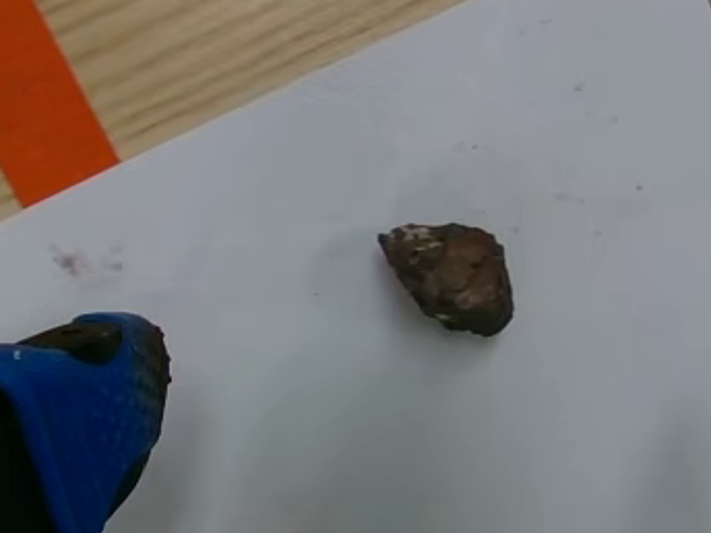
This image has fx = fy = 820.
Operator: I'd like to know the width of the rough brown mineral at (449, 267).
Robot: 1.9 cm wide.
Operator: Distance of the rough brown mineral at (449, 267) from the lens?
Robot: I'd estimate 14.5 cm.
